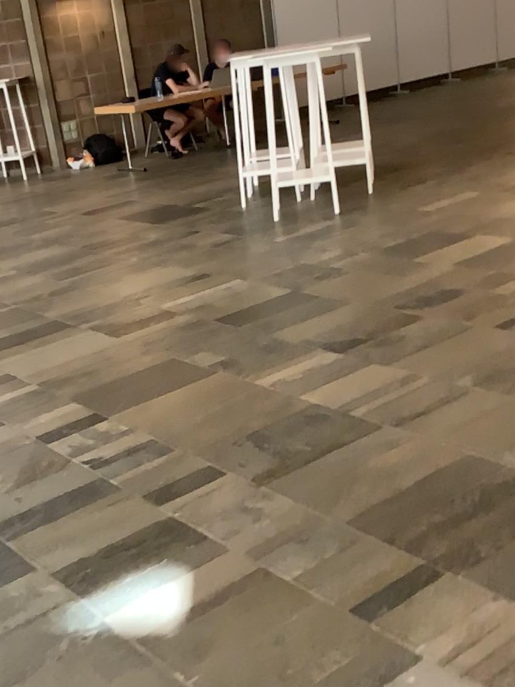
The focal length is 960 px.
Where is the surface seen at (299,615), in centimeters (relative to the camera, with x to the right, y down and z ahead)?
(11, 71, 250)

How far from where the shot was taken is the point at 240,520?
3.00 meters

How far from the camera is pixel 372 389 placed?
3.89 m

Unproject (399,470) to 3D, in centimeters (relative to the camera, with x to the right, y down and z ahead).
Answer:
(47, 42, 320)

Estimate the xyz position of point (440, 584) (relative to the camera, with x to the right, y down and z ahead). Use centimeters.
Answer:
(48, 64, 256)

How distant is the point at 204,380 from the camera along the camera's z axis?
13.8 feet

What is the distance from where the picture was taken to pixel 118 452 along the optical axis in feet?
11.7

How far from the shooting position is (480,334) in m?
4.31

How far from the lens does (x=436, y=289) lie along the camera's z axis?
496cm

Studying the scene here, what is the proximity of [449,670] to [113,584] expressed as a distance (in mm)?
986

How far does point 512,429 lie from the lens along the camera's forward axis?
340 centimetres

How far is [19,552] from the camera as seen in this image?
294 centimetres

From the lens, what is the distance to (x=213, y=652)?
239cm
